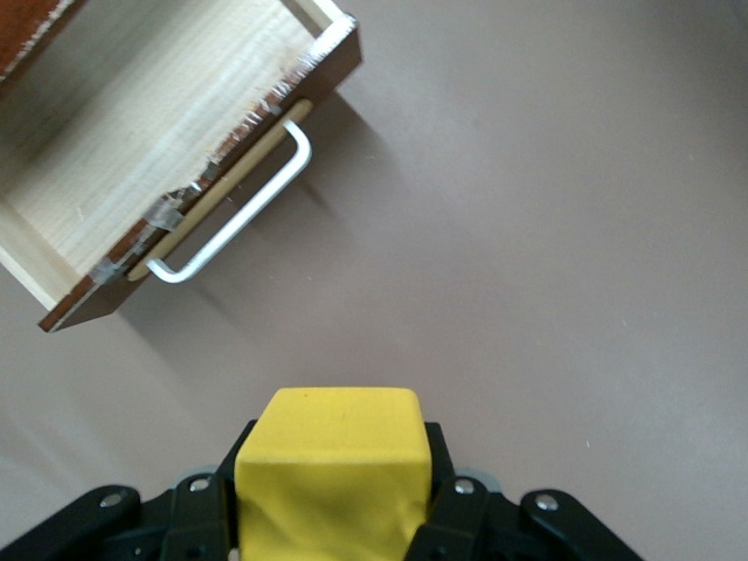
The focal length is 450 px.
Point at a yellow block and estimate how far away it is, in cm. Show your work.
Pixel: (333, 468)
Opposite edges: (235, 474), (430, 474)
Size in pixels = 430 - 235 = 195 px
Actual size ≈ 5.1 cm
Depth = focal length × actual size / size in pixels = 450 × 5.1 / 195 = 11.8 cm
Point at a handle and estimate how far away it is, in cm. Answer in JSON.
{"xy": [286, 174], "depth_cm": 35.7}
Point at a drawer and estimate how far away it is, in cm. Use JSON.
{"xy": [154, 102], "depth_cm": 38.4}
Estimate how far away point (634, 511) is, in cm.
51.7
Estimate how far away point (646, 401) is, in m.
0.504
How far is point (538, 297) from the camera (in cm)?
50.1
